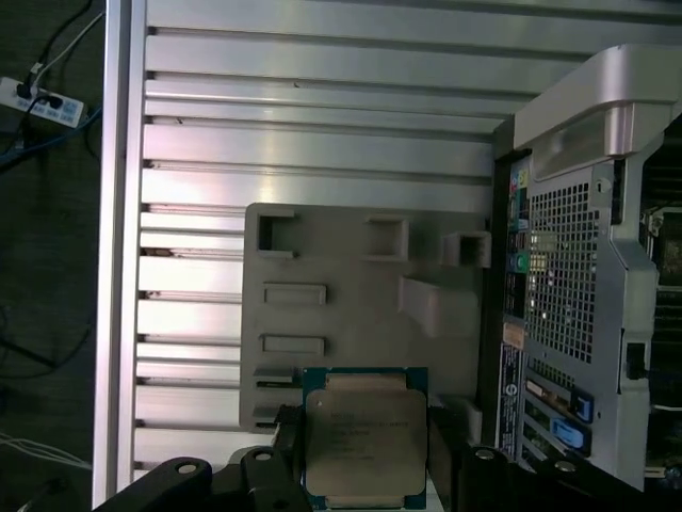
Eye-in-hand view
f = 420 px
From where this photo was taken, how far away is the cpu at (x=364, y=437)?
14 centimeters
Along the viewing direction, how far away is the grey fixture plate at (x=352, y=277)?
38 centimeters
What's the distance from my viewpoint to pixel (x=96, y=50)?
116 centimeters
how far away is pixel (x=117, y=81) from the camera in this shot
37 centimeters
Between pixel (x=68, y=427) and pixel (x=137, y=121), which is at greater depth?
Pixel (x=68, y=427)
